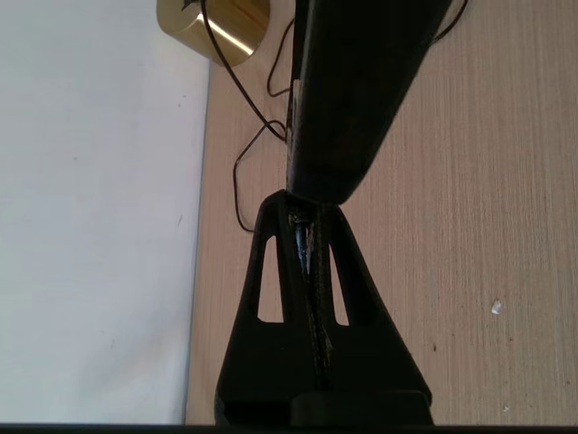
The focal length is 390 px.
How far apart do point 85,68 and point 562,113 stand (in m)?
0.478

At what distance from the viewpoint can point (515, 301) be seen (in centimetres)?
32.9

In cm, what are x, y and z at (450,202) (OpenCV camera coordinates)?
(14.5, -1.4, 37.1)

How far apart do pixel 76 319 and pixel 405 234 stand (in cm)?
35.8

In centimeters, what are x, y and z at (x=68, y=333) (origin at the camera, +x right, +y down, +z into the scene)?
(-23.8, 12.5, 40.9)

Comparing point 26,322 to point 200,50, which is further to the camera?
point 200,50

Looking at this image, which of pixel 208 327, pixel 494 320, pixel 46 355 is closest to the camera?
pixel 494 320

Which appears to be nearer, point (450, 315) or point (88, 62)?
point (450, 315)

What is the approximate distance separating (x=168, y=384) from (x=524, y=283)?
0.420 meters

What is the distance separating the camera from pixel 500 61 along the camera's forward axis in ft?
1.208

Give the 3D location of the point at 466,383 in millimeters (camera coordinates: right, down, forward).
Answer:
(147, 139, 338)

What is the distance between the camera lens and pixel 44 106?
408 mm

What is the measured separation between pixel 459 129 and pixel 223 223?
0.305 meters

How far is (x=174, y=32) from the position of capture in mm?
504

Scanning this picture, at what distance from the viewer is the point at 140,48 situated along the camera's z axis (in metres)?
0.507

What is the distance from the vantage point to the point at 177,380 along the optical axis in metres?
0.516

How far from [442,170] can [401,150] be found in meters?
0.046

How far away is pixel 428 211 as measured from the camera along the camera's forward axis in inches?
15.00

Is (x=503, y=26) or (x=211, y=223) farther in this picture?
(x=211, y=223)

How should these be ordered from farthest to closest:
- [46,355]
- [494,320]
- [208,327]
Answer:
[208,327] → [46,355] → [494,320]

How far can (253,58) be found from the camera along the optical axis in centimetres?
55.6

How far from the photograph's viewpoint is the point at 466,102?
0.378m

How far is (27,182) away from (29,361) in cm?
18.1
